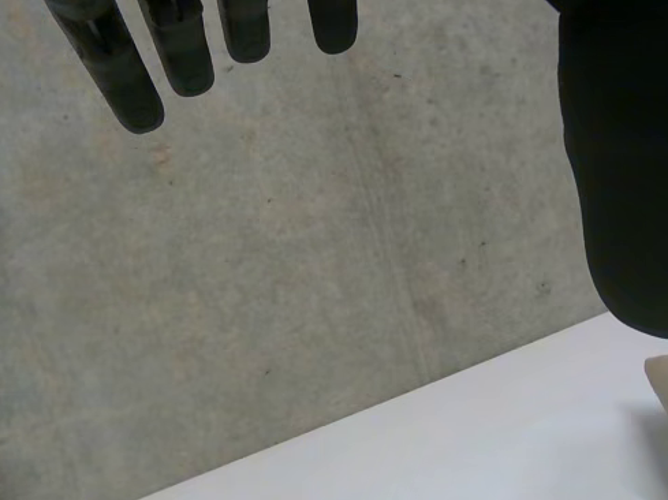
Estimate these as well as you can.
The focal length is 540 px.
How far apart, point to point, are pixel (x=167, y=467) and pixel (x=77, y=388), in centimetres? 15.5
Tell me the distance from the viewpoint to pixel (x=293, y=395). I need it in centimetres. 73.1
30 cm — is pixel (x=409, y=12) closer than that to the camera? Nope.
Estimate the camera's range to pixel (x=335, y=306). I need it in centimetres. 73.0
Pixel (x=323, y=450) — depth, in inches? 27.0
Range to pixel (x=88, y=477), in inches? 27.1
